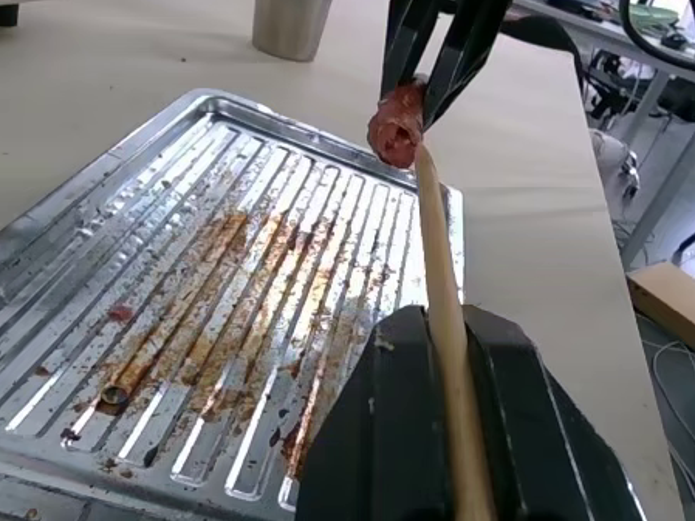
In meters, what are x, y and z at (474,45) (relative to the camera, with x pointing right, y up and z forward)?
(0.041, 0.070, 0.199)

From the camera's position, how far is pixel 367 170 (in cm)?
31.5

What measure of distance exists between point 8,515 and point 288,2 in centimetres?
39.7

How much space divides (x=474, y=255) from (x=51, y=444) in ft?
0.62

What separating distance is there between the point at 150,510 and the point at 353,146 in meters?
0.23

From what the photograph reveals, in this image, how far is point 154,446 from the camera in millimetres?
146

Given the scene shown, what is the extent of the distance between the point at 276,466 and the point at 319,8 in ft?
1.24

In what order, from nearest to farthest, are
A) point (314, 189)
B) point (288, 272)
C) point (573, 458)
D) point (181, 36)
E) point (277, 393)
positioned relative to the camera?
1. point (573, 458)
2. point (277, 393)
3. point (288, 272)
4. point (314, 189)
5. point (181, 36)

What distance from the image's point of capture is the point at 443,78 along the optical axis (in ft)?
0.65

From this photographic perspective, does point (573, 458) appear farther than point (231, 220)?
No

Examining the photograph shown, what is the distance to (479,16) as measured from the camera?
0.20 metres

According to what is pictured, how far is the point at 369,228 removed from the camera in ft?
0.87

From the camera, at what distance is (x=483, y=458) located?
2.57 inches

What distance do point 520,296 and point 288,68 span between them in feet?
0.85

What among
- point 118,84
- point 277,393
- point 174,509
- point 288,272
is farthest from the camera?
point 118,84

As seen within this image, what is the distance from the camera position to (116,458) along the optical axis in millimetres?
140

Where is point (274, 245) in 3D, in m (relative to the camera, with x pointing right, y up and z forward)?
(-0.027, 0.005, 0.234)

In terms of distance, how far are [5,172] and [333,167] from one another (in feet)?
0.45

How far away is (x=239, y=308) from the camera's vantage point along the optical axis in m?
0.20

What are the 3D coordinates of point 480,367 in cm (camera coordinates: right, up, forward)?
(1.7, -1.3, 7.5)

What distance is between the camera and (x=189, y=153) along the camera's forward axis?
0.901 feet

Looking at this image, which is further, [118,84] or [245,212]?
[118,84]

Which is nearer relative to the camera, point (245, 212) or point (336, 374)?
point (336, 374)
